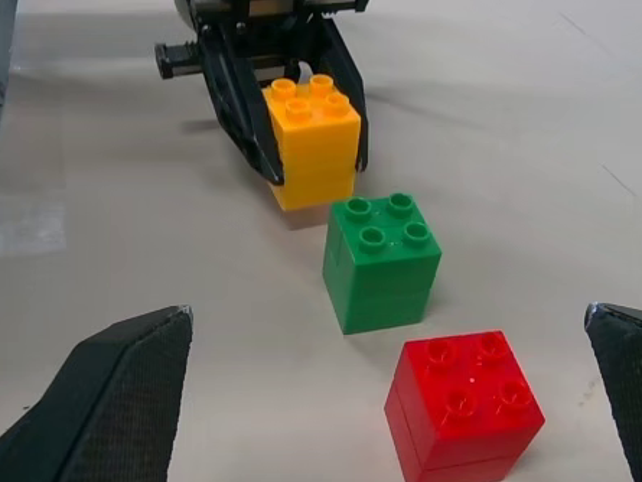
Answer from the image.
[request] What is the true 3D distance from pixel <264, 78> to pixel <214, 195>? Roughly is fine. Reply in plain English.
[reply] About 59 millimeters apart.
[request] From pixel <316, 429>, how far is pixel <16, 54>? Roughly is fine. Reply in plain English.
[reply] The distance is about 279 millimeters.
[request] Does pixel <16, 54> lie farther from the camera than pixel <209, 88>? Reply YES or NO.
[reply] YES
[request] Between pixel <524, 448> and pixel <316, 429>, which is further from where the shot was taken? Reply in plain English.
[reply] Farther: pixel <316, 429>
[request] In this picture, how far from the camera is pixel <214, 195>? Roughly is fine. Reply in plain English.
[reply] I'd say 248 millimeters.
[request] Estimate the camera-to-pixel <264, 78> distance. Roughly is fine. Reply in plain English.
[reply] It's roughly 263 millimeters from the lens.
